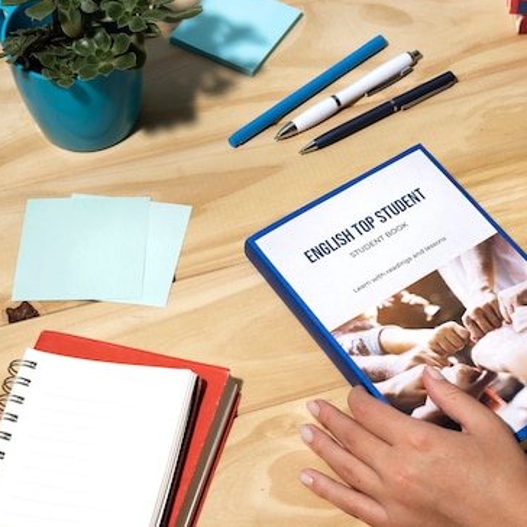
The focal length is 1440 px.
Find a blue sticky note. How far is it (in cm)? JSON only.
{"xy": [83, 249], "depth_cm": 98.9}
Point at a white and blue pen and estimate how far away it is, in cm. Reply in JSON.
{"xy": [352, 93], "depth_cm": 105.2}
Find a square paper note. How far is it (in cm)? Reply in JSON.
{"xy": [236, 26], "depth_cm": 109.8}
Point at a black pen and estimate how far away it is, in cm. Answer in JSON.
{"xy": [382, 112], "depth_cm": 104.6}
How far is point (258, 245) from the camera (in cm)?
96.7
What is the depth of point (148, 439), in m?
0.891
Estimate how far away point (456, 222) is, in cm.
98.3
